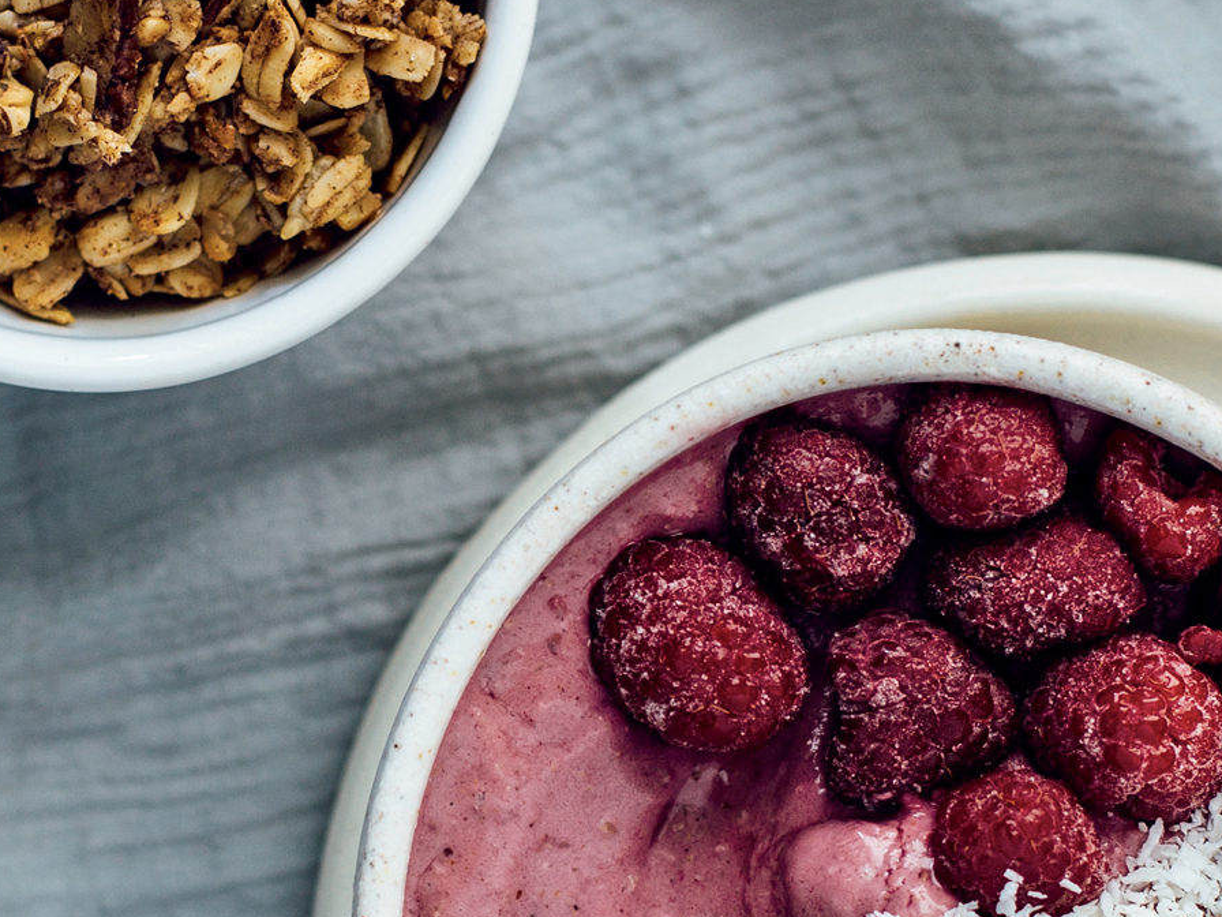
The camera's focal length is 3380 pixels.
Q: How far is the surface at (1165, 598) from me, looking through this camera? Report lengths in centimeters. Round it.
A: ~42 cm
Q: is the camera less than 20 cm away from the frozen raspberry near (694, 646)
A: no
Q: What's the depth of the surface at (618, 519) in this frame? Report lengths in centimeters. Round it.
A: ~41 cm
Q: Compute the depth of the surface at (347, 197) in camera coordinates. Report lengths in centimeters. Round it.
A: ~41 cm
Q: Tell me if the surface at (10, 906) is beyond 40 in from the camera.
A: no
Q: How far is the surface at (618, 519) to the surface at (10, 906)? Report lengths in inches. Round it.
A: ~5 in
